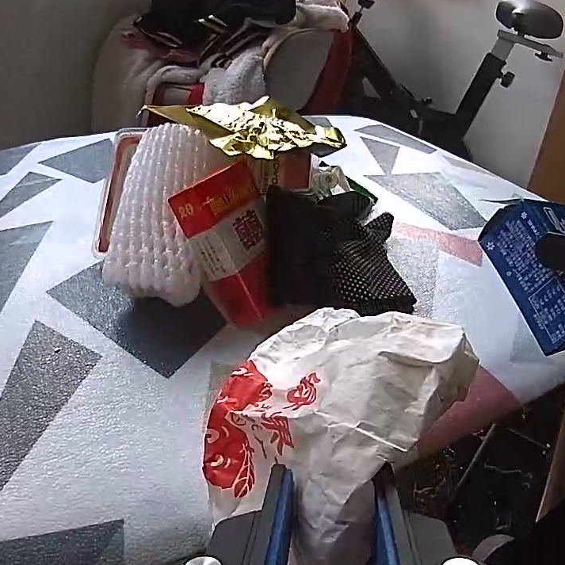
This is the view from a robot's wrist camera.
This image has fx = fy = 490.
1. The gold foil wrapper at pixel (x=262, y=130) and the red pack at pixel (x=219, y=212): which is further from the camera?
The gold foil wrapper.
